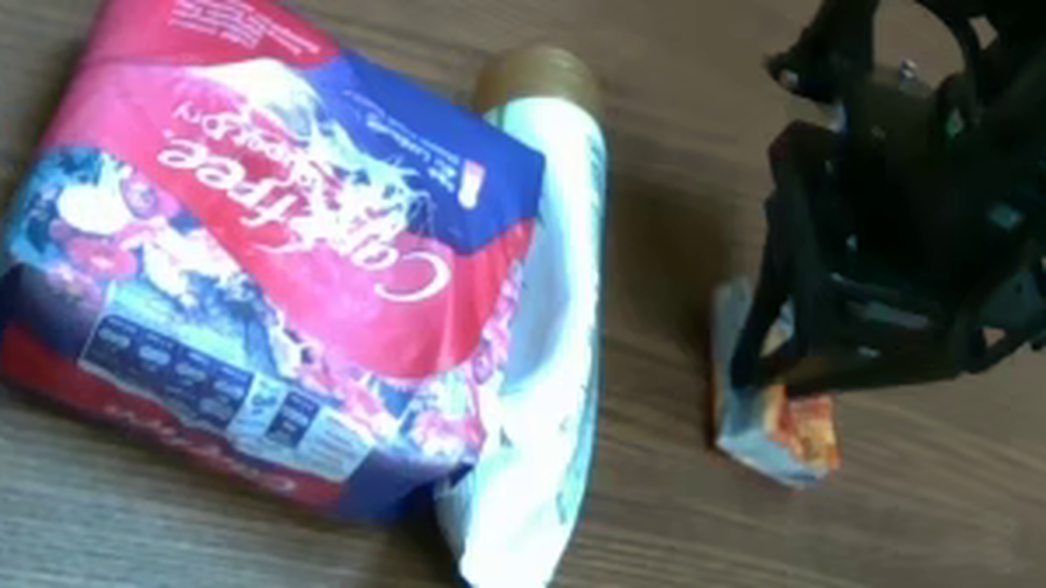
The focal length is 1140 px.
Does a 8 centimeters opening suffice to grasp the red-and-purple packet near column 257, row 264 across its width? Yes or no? No
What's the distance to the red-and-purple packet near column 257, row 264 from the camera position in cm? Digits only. 29.0
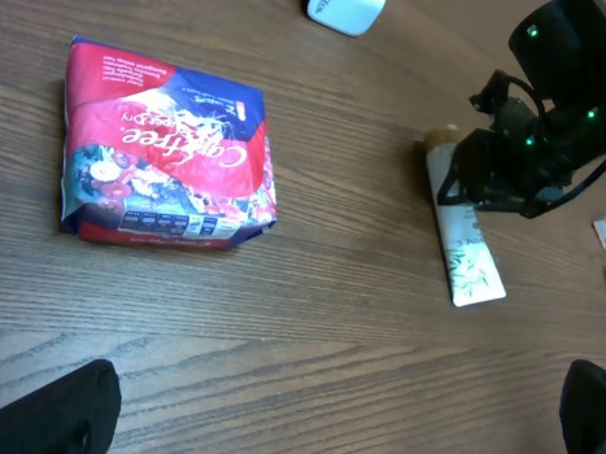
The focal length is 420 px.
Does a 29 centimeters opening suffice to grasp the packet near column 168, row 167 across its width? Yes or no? Yes
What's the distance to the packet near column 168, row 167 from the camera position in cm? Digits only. 25.8
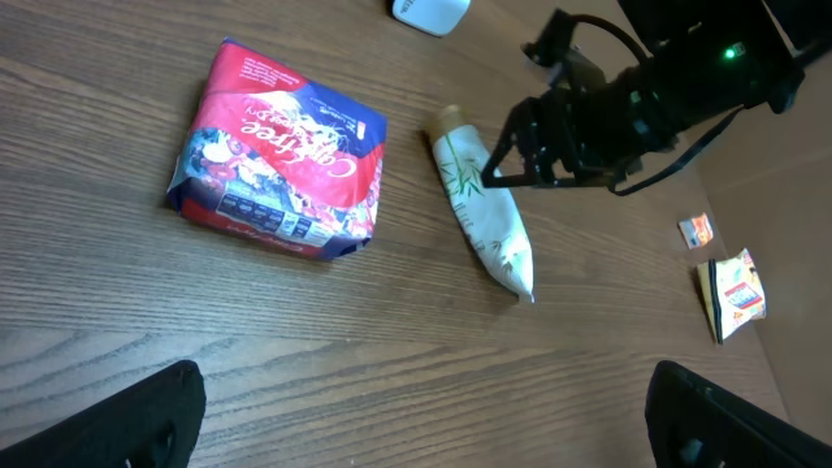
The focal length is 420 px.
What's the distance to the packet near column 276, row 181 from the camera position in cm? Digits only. 27.5
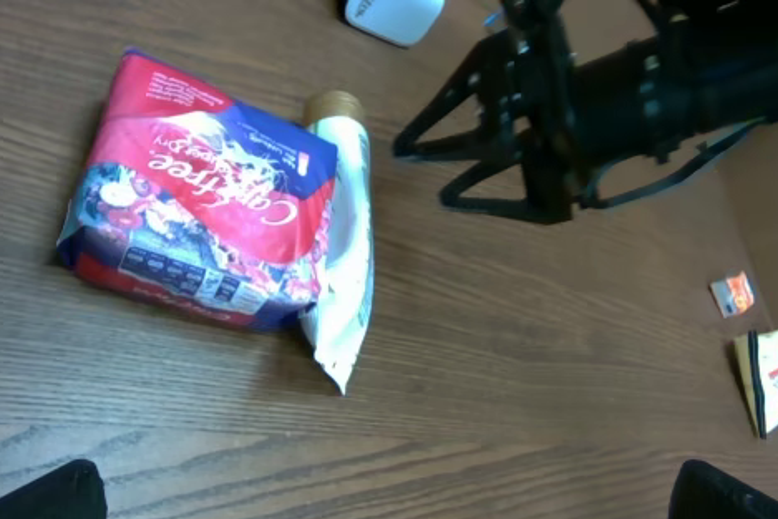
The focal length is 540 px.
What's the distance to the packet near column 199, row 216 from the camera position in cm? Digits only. 27.8
